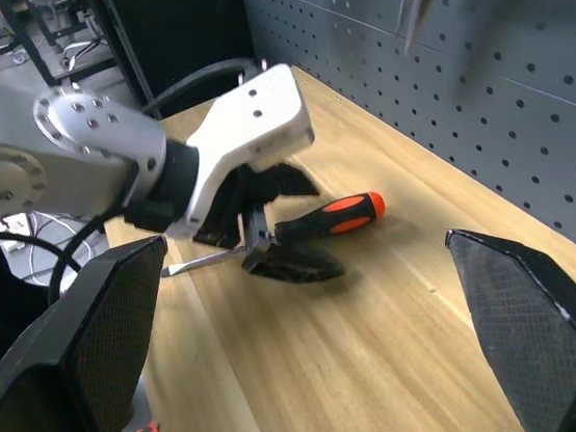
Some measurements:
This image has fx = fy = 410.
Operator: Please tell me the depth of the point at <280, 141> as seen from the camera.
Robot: 230 mm.
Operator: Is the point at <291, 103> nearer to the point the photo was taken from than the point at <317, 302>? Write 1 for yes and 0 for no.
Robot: 1
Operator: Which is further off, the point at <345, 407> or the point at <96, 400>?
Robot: The point at <345, 407>.
